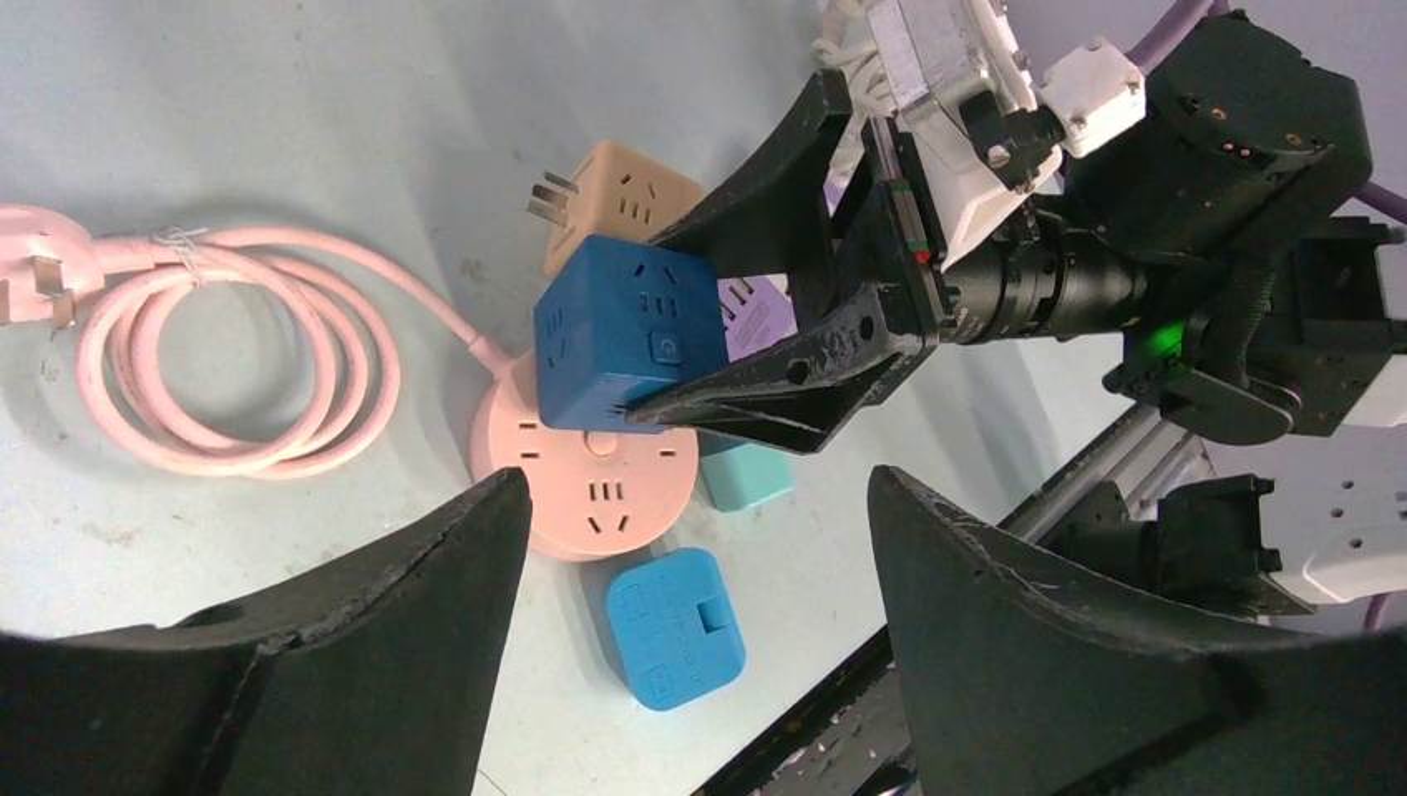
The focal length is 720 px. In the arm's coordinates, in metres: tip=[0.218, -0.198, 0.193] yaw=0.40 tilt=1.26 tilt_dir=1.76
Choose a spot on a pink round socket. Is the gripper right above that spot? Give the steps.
Pink round socket: pixel (608, 480)
Spot straight below the gripper: (452, 558)
Gap right in the image ≈ 0.056 m
Gap up in the image ≈ 0.034 m
Image right, in the arm's axes = (cos(yaw), sin(yaw)) = (cos(0.40), sin(0.40)) = (0.921, 0.389)
Image up, in the arm's axes = (-sin(yaw), cos(yaw)) = (-0.389, 0.921)
Move = gap right × image right + gap up × image up = 0.056 × (0.921, 0.389) + 0.034 × (-0.389, 0.921) = (0.038, 0.053) m
Goal = tip + move = (0.218, -0.198) + (0.038, 0.053) = (0.256, -0.145) m
Distance to move = √(0.038² + 0.053²) = 0.065 m
Lined up (within 0.02 m)? 0.065 ≥ 0.02, so no
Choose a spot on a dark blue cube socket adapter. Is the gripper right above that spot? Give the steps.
Dark blue cube socket adapter: pixel (628, 324)
Spot straight below the gripper: (452, 558)
Gap right in the image ≈ 0.030 m
Gap up in the image ≈ 0.079 m
Image right, in the arm's axes = (cos(yaw), sin(yaw)) = (cos(0.40), sin(0.40)) = (0.921, 0.389)
Image up, in the arm's axes = (-sin(yaw), cos(yaw)) = (-0.389, 0.921)
Move = gap right × image right + gap up × image up = 0.030 × (0.921, 0.389) + 0.079 × (-0.389, 0.921) = (-0.003, 0.084) m
Goal = tip + move = (0.218, -0.198) + (-0.003, 0.084) = (0.215, -0.114) m
Distance to move = √((-0.003)² + 0.084²) = 0.084 m
Lined up (within 0.02 m)? 0.084 ≥ 0.02, so no
